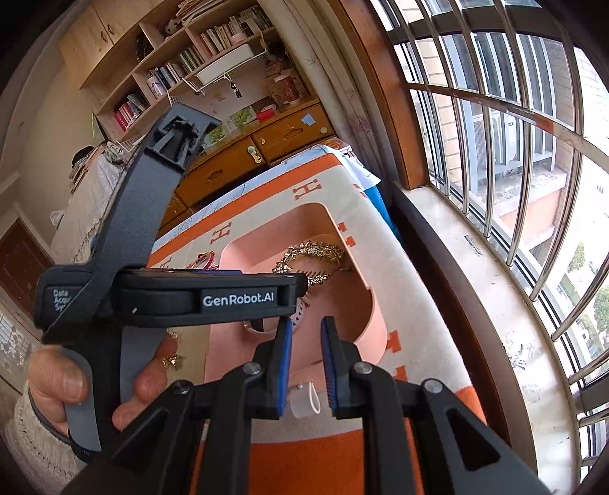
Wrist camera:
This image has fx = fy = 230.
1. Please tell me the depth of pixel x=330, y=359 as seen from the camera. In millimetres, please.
86 mm
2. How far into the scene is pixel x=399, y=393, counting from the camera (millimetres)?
68 mm
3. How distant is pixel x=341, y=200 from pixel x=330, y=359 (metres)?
0.253 m
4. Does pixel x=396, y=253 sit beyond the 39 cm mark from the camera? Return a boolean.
False
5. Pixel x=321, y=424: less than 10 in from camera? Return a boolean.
True
